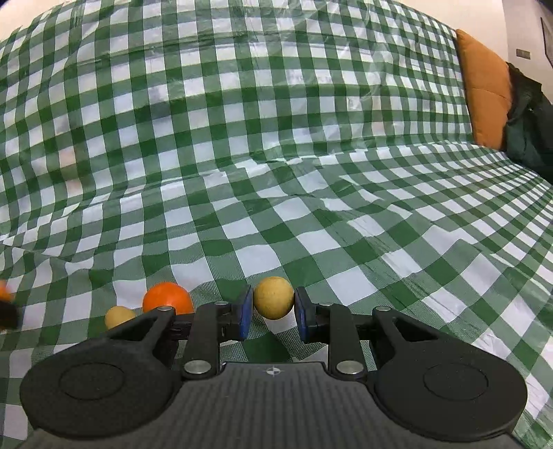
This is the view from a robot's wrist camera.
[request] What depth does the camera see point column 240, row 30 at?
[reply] Close to 356 mm.
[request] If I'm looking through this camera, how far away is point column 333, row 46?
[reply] The depth is 415 mm.
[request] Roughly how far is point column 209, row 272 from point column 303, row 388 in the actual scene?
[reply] That's roughly 175 mm.
